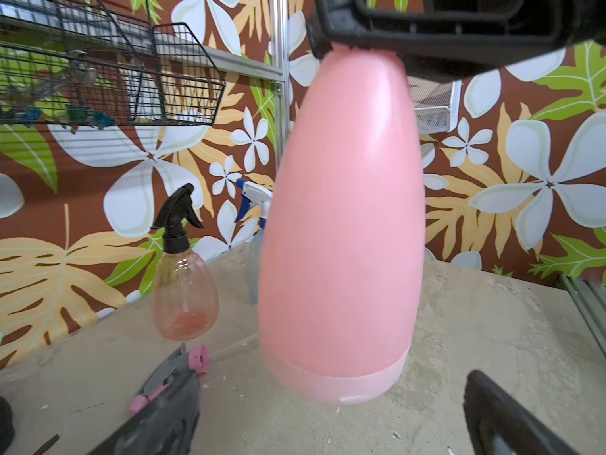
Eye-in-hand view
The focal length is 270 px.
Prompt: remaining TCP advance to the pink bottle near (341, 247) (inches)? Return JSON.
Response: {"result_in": 1.2}

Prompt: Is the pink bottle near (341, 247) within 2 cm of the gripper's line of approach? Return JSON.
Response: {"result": false}

